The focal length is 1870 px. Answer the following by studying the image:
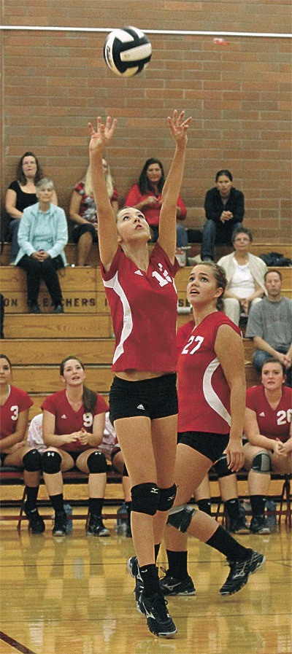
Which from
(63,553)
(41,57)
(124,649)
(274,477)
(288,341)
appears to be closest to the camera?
(124,649)

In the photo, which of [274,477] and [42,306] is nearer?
[274,477]

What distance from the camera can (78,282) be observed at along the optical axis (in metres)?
18.1

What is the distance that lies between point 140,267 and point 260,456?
5651 millimetres

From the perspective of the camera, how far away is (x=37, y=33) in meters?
20.0

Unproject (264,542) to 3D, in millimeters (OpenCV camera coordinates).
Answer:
(753, 1372, 11853)

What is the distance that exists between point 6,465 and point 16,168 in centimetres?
704

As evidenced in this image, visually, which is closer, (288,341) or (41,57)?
(288,341)

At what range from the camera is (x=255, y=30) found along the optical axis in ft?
68.2

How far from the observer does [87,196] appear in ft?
64.0

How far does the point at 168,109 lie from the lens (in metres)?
20.6

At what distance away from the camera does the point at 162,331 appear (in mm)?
7343

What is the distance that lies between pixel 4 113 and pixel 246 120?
2.75 meters

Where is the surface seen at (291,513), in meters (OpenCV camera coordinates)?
(1.06, 1.36, 13.55)

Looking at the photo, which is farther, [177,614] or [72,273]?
[72,273]

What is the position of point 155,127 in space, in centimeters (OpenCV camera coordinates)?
(10, -219, 2055)

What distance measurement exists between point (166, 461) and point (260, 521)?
17.8 ft

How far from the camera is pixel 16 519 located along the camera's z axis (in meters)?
13.2

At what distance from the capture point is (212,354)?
324 inches

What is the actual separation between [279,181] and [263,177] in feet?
0.68

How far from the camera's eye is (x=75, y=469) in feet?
43.7

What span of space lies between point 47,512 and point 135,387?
7.05 meters

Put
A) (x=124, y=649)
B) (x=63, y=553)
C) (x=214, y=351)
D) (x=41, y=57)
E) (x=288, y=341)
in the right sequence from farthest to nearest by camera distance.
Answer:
(x=41, y=57) > (x=288, y=341) > (x=63, y=553) > (x=214, y=351) > (x=124, y=649)
